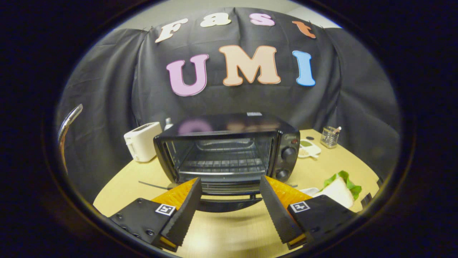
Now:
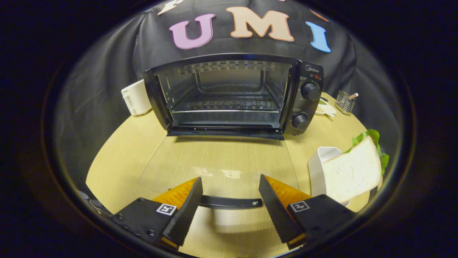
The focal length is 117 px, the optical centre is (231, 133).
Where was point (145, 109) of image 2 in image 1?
[148, 157]
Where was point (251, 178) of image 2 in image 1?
[245, 220]
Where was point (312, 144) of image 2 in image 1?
[296, 188]
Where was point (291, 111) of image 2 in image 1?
[274, 170]
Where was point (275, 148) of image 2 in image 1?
hidden
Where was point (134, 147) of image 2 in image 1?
[143, 192]
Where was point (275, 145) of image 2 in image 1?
hidden
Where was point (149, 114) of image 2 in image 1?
[152, 162]
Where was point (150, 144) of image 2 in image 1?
[158, 193]
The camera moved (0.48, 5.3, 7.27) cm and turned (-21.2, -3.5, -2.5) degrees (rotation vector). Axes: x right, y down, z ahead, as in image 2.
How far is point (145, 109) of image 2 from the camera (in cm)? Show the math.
Match in image 1: (148, 157)
Lens distortion: too large to triangulate
Depth ≈ 36.0 cm
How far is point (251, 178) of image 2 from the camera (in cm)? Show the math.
Match in image 1: (245, 220)
Lens distortion: too large to triangulate
Depth ≈ 18.4 cm
